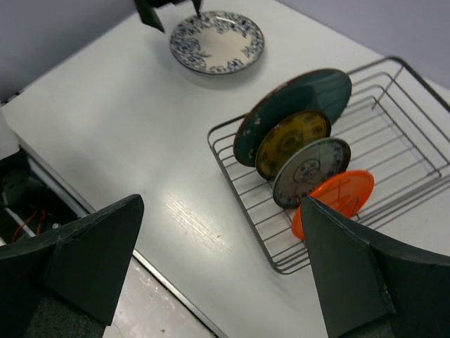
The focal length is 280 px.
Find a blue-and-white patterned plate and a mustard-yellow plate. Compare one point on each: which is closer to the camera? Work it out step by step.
Blue-and-white patterned plate: pixel (218, 42), depth ≈ 65.3 cm
Mustard-yellow plate: pixel (306, 126), depth ≈ 45.1 cm
Depths: 45.1 < 65.3
Answer: mustard-yellow plate
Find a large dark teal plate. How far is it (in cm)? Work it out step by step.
Location: (322, 89)
Edge pixels: (233, 144), (350, 80)
Span in pixels = sqrt((350 - 233)^2 + (144 - 80)^2) = 133 px
Physical span ≈ 19.9 cm
Depth = focal length * physical span / span in pixels = 280 * 19.9 / 133 = 41.9 cm
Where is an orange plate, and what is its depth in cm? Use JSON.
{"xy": [346, 191], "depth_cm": 42.0}
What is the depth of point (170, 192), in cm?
51.7
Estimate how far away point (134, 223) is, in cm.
13.8
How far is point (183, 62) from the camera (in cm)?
60.6
